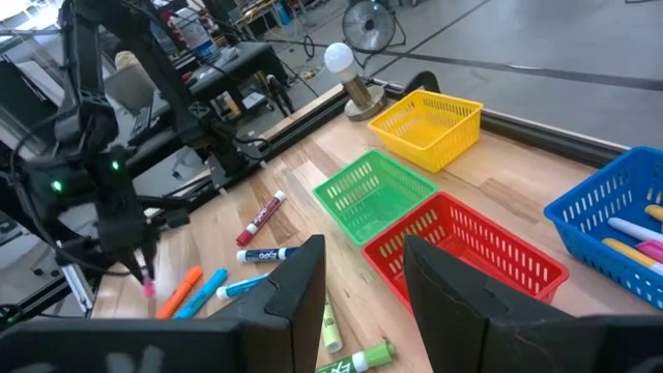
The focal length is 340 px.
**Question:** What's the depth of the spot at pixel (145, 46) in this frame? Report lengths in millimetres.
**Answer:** Somewhere near 585 millimetres.

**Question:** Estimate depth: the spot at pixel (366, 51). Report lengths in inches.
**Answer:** Approximately 135.7 inches.

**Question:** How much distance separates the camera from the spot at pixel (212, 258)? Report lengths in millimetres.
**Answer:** Maybe 566 millimetres.

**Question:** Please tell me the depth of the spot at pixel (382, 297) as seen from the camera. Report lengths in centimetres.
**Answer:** Maybe 36.5 centimetres.

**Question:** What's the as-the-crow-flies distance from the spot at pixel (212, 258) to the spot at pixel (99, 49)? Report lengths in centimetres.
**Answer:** The distance is about 37.7 centimetres.

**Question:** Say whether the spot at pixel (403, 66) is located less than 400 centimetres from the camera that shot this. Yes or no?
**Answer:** yes

